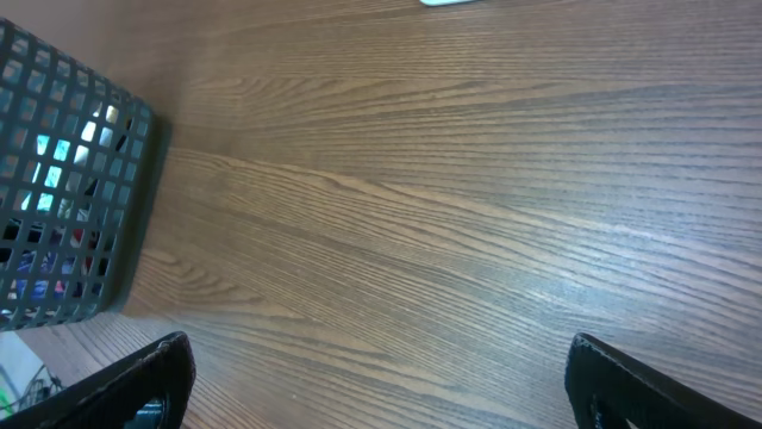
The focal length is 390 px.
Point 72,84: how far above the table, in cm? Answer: 15.4cm.
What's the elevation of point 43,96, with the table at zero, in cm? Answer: 18.0cm.
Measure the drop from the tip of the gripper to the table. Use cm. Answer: 26.2cm.
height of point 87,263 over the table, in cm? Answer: 7.5cm.
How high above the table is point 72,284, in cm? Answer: 8.6cm.
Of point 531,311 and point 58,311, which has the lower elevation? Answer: Point 531,311.
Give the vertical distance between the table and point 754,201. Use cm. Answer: 0.0cm.
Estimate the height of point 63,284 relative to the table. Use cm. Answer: 9.6cm.
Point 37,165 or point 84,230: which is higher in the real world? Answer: Point 37,165.
